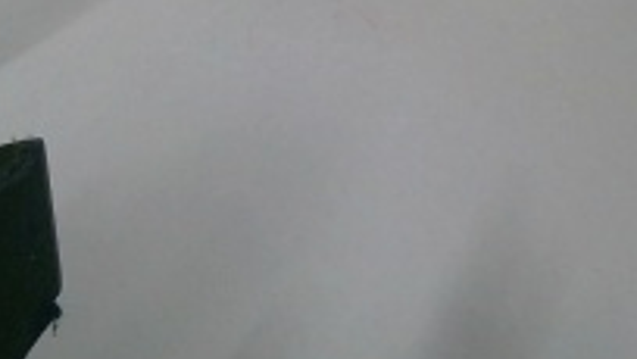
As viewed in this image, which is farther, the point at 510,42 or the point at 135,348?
the point at 510,42

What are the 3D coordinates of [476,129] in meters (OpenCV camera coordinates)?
(0.043, -0.014, 0.184)

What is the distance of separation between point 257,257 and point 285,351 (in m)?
0.02

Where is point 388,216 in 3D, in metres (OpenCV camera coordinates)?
(0.017, 0.009, 0.164)

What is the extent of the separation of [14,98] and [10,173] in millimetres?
104

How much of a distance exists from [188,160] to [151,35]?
46mm

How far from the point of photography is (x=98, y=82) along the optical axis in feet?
0.58

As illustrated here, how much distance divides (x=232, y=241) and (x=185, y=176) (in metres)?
0.02

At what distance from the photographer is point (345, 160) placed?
6.79 inches

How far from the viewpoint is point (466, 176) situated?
175 mm

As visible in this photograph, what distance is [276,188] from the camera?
165mm

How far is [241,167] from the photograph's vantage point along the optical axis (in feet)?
0.55

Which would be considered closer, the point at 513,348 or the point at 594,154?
the point at 513,348

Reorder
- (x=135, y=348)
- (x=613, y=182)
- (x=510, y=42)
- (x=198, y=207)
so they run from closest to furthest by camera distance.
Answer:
(x=135, y=348) → (x=198, y=207) → (x=613, y=182) → (x=510, y=42)

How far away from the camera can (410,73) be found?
0.19 meters

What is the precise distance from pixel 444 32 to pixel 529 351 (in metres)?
0.10

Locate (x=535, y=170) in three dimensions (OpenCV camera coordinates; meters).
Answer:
(0.057, -0.003, 0.178)

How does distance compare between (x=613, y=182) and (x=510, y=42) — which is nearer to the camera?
(x=613, y=182)

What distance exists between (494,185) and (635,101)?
2.39 inches

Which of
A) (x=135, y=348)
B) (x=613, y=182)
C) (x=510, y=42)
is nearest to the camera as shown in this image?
(x=135, y=348)

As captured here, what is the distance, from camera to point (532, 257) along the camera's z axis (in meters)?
0.16

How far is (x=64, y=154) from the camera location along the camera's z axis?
163mm

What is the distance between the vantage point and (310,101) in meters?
0.18
